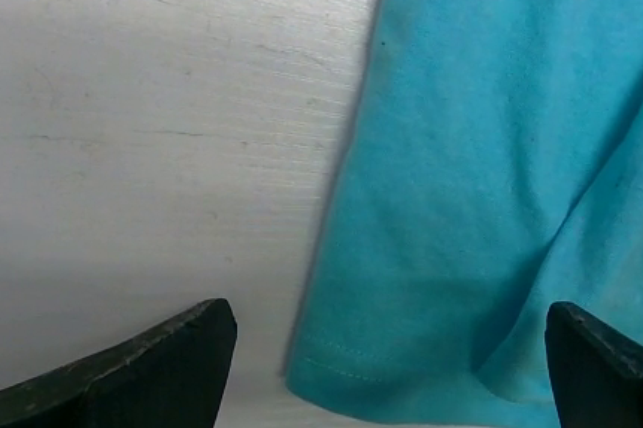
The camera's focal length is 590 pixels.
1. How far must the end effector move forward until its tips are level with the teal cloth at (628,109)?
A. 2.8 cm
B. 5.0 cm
B.
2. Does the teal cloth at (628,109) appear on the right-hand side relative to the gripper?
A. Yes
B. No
A.
